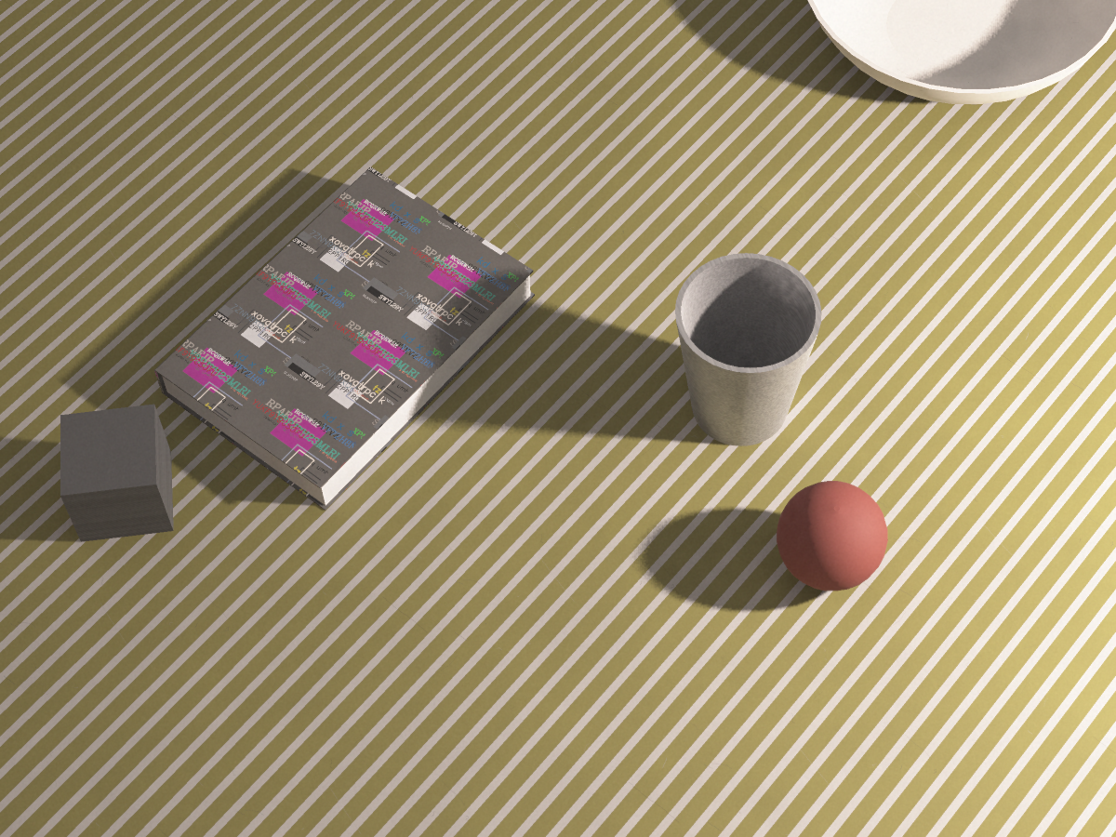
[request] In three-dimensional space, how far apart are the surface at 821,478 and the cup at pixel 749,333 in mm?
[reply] They're about 88 mm apart.
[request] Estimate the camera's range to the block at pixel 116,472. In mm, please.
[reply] Somewhere near 1095 mm.
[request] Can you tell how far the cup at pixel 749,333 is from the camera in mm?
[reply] Somewhere near 1153 mm.
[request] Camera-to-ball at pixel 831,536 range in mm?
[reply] The ball at pixel 831,536 sits about 1060 mm away.
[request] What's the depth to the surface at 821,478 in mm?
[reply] The depth is 1140 mm.
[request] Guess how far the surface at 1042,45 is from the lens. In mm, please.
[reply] About 1289 mm.
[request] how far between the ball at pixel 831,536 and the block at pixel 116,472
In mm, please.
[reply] Best guess: 368 mm.
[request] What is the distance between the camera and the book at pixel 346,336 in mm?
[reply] Maybe 1168 mm.
